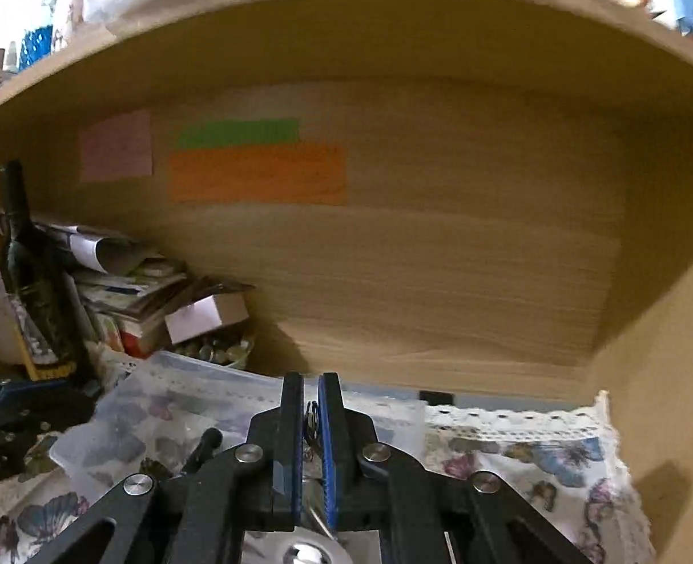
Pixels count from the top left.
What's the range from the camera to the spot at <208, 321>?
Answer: 346 mm
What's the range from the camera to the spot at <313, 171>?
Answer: 346 mm
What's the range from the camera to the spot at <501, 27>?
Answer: 127 mm
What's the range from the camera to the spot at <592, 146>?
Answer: 277 mm
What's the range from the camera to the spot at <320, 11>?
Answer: 128 mm
